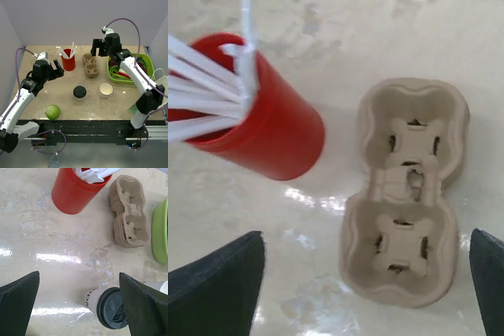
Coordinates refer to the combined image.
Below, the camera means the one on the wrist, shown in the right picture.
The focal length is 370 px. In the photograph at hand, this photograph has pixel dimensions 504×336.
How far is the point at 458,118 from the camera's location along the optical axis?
1.124 feet

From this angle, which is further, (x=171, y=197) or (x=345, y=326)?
(x=171, y=197)

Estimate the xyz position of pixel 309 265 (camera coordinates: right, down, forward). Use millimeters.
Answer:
(-31, 115, 435)

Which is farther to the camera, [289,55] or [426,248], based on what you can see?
[289,55]

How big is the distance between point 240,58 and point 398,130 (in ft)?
0.589

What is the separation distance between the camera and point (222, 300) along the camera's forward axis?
0.107 m

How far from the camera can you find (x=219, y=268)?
105 millimetres

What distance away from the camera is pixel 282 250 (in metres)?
0.450

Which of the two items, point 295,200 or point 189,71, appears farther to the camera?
point 295,200

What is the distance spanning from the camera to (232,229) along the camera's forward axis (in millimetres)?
479

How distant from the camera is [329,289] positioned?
420mm

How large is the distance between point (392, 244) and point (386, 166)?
80 mm

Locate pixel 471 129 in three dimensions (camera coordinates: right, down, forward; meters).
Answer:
(0.152, -0.043, 0.409)

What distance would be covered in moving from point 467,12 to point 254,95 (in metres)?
0.287

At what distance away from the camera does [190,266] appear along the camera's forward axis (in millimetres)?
106

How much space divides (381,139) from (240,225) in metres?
0.219

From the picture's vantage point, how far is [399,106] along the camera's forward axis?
0.378 metres
